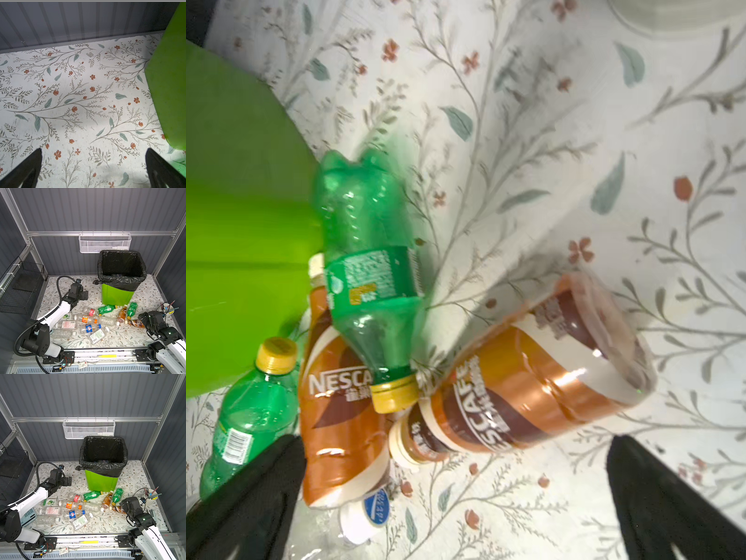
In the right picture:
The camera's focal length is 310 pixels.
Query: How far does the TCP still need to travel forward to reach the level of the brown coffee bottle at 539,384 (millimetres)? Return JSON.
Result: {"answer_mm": 32}
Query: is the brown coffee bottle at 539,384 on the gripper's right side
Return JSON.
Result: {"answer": true}
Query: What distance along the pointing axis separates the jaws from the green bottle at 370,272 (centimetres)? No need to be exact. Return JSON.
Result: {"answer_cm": 11}
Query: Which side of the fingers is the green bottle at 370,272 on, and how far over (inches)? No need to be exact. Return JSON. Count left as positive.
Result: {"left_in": 2}
